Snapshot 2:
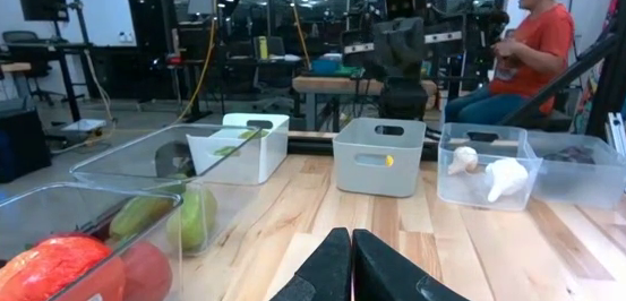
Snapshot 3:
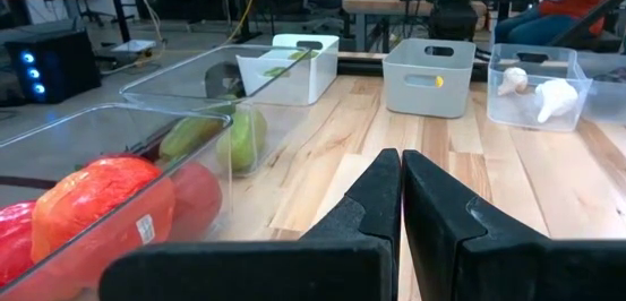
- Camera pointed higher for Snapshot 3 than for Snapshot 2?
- no
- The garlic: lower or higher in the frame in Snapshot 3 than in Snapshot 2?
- higher
